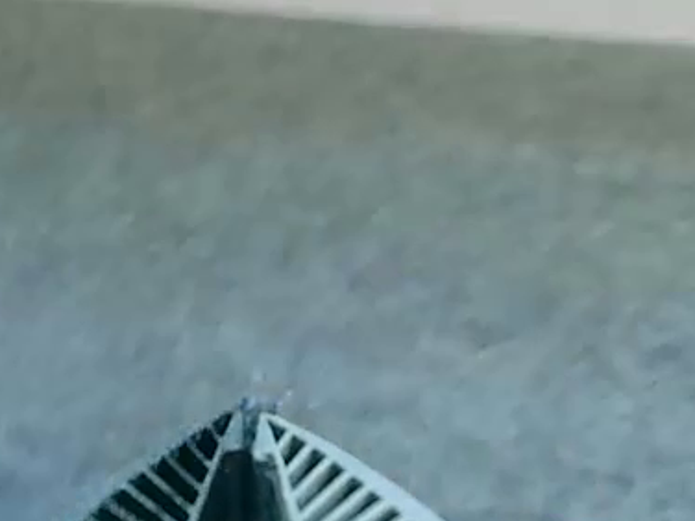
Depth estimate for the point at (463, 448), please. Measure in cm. 24.0
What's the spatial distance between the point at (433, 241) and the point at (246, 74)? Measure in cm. 13.8
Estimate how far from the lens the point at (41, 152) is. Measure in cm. 33.1
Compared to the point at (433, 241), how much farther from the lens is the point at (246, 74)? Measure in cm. 8.1
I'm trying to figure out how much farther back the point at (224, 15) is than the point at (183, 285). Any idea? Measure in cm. 15.7
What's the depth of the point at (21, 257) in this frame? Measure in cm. 28.2
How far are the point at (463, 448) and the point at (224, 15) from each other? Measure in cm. 28.3
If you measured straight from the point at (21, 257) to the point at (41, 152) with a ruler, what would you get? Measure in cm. 6.6
